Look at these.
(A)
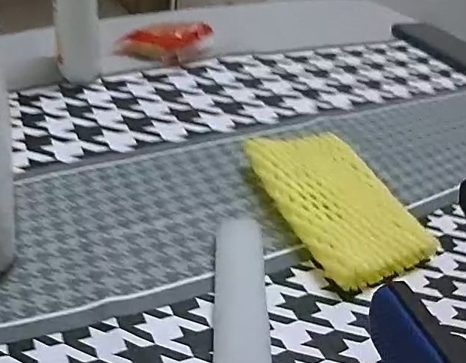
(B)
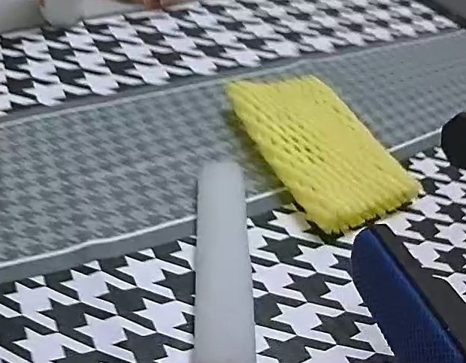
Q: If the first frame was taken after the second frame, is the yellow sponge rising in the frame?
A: No
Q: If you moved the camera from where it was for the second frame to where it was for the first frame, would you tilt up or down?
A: Up
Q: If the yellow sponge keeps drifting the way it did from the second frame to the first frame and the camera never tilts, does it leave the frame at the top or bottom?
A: Bottom
